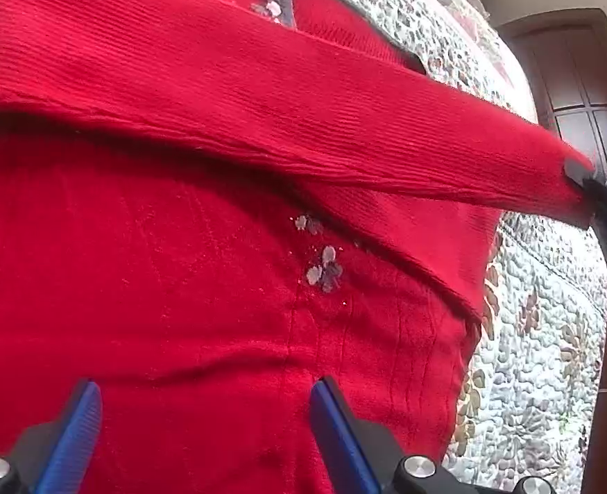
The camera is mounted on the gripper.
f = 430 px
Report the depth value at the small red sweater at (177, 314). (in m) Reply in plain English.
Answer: The distance from the camera to the small red sweater at (177, 314) comes out to 0.204 m.
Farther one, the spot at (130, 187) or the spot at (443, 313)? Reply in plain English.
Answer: When the spot at (130, 187) and the spot at (443, 313) are compared by camera distance, the farther is the spot at (443, 313).
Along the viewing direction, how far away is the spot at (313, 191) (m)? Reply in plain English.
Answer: From where the picture was taken, the spot at (313, 191) is about 0.269 m away.
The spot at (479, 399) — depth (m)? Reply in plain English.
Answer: The distance from the camera to the spot at (479, 399) comes out to 0.415 m.
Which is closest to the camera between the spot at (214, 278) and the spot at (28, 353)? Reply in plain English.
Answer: In this photo, of the spot at (214, 278) and the spot at (28, 353), the one closer to the camera is the spot at (28, 353).
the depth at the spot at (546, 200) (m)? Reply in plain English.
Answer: The spot at (546, 200) lies at roughly 0.282 m from the camera.
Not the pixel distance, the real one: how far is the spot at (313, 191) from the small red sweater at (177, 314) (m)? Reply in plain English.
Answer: Going straight from the spot at (313, 191) to the small red sweater at (177, 314) covers 0.117 m.
